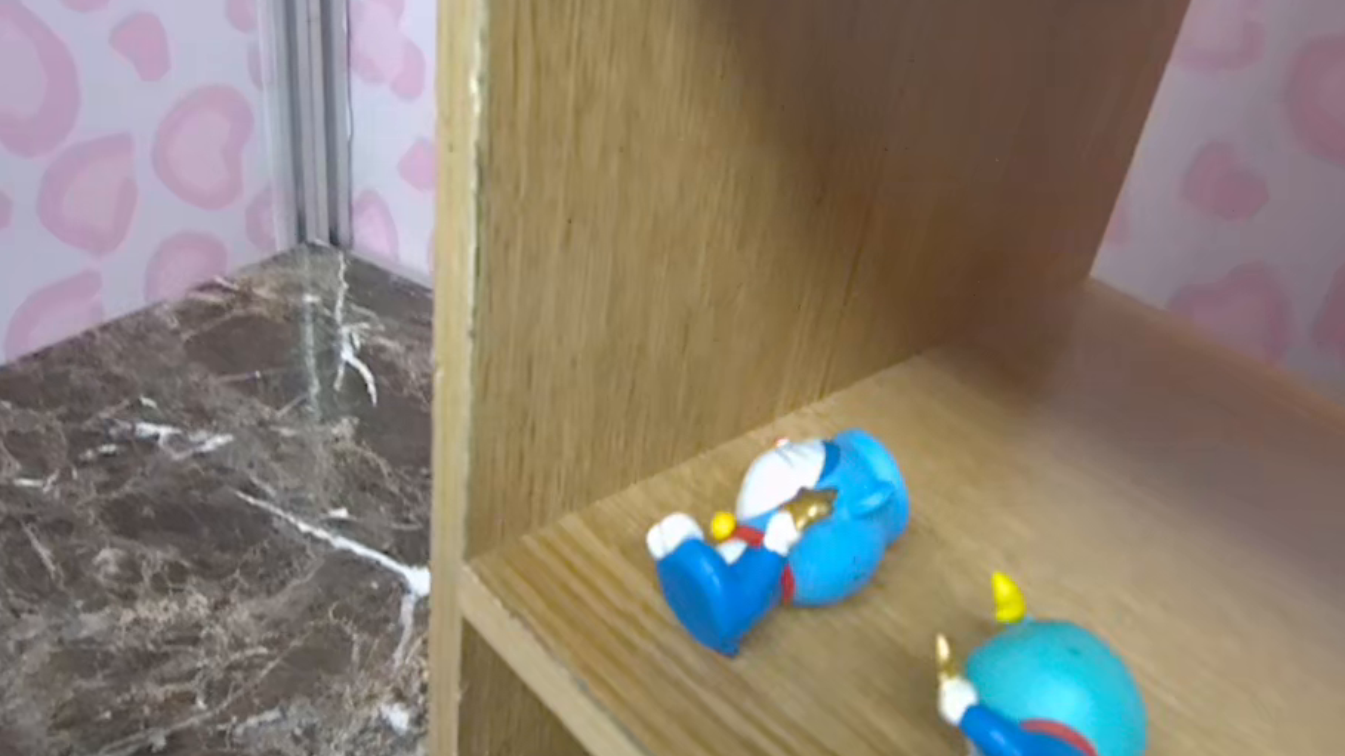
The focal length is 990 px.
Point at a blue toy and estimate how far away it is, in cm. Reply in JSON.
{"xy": [807, 533], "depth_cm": 17.2}
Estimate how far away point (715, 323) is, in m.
0.21
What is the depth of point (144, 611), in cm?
38.4
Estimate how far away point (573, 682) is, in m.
0.17
